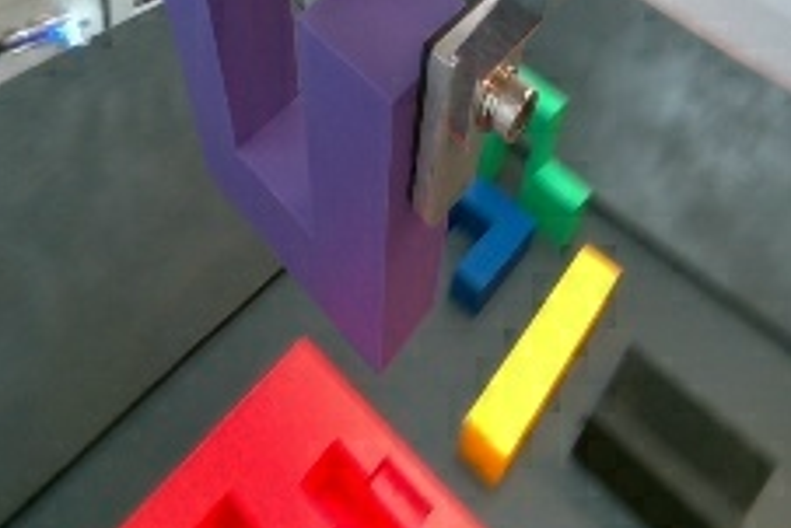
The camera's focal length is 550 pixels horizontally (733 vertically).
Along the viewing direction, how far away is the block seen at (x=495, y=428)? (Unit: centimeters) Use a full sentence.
The scene depth at the block seen at (x=495, y=428) is 41.0 cm.
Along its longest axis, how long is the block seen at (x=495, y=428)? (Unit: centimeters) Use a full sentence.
The actual length of the block seen at (x=495, y=428) is close to 20.2 cm.
